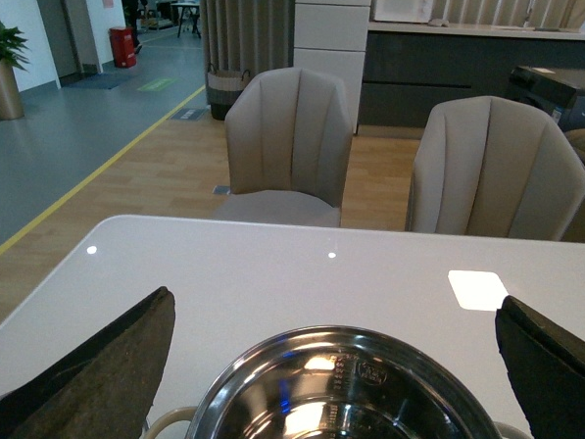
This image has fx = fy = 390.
The real-world distance between the point at 336,365 and the point at 566,187 is approximately 103 centimetres.
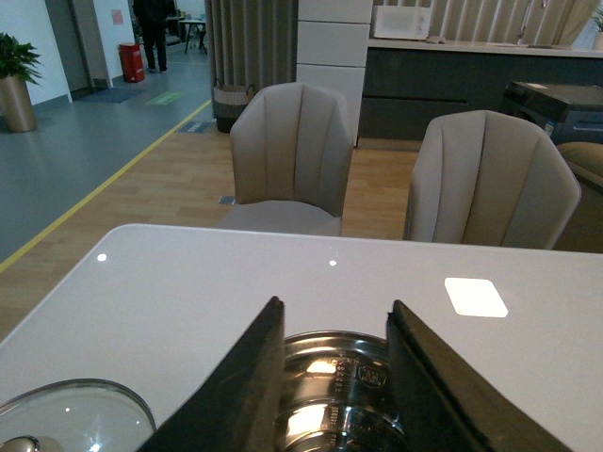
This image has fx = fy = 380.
The real-world distance between the point at 40,361 and the point at 515,141 is approximately 126 centimetres.
